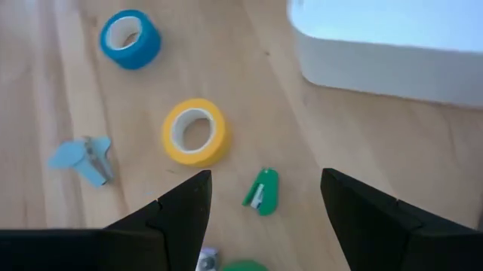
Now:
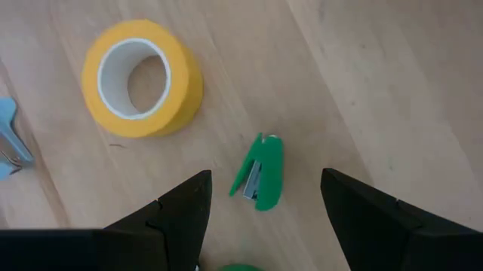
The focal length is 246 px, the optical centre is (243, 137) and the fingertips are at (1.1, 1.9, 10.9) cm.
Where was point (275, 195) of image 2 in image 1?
[272, 206]
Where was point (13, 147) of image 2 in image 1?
[104, 168]
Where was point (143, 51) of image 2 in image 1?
[197, 115]
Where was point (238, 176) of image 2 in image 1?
[248, 194]
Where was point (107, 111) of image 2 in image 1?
[173, 147]
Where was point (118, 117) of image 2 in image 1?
[180, 150]
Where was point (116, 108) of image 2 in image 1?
[180, 145]
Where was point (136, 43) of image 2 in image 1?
[196, 110]
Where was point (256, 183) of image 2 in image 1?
[260, 198]
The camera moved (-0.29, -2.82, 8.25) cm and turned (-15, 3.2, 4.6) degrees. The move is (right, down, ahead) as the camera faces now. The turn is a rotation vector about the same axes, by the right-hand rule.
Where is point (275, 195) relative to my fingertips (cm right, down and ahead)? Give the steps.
Same point in image 1: (272, 206)
Lens distortion: small
With the camera's turn undone = (272, 206) rotated by (15, -3.2, -4.6) degrees = (260, 138)
Disparity in y = 138 - 195 = -57 px
Pixels from centre = 138 - 137 = 1 px
Depth = (focal length · move down - pixels from centre · move ahead) / disparity = (246 · (-2.82) - 1 · 8.25) / (-57) = (-693.72 - 8.25) / (-57) = -701.97 / (-57) = 12.3 cm
Right of the camera = (x - centre x) · depth / focal length = (275 - 243) · 12.3 / 246 = 1.6 cm
Down from the camera = (y - centre y) · depth / focal length = (195 - 137) · 12.3 / 246 = 2.9 cm
From the fingertips = (right, down, depth) - fingertips = (1.6, 2.9, 12.3) - (1.1, 1.9, 10.9) = (0.5, 1.0, 1.4) cm
Is that point where the fingertips would close? maybe
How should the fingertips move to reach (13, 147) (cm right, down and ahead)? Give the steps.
Same point in image 1: (104, 168)
Lens distortion: small
With the camera's turn undone = (104, 168) rotated by (15, -3.2, -4.6) degrees = (86, 115)
Disparity in x = 86 - 13 = 73 px
Pixels from centre = 86 - 243 = -157 px
Depth = (focal length · move right - pixels from centre · move ahead) / disparity = (246 · (-0.29) - (-157) · 8.25) / 73 = (-71.34 - (-1295.25)) / 73 = 1223.91 / 73 = 16.8 cm
Right of the camera ≈ -15.9 cm
Down from the camera ≈ 0.7 cm
From the fingertips = (right, down, depth) - fingertips = (-15.9, 0.7, 16.8) - (1.1, 1.9, 10.9) = (-17.0, -1.2, 5.9) cm
Is that point where the fingertips would close? no
